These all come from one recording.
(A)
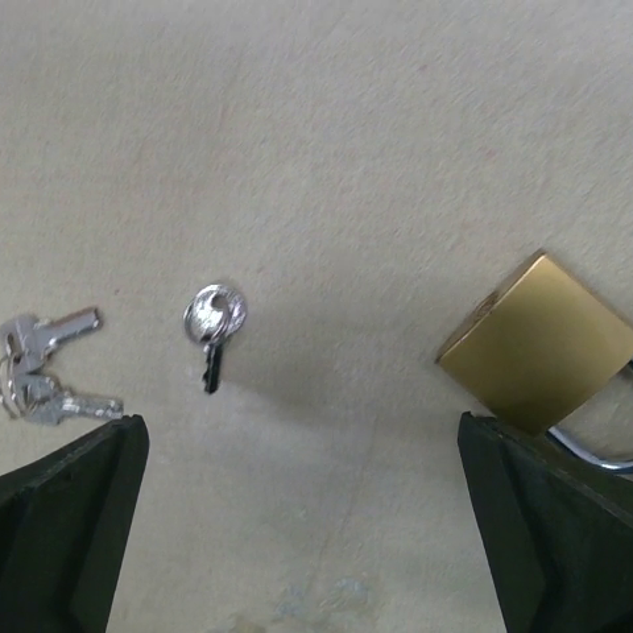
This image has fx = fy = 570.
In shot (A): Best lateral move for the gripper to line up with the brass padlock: right.
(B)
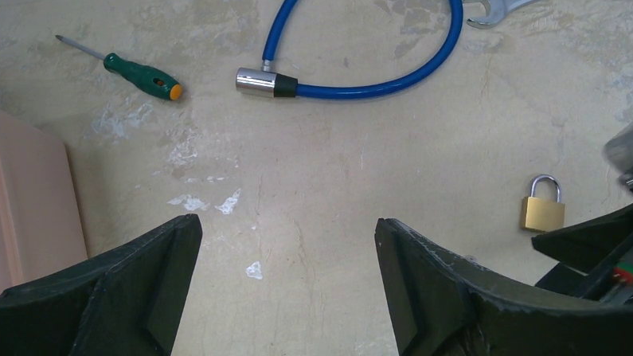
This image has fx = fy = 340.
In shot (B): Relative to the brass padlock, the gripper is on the left.
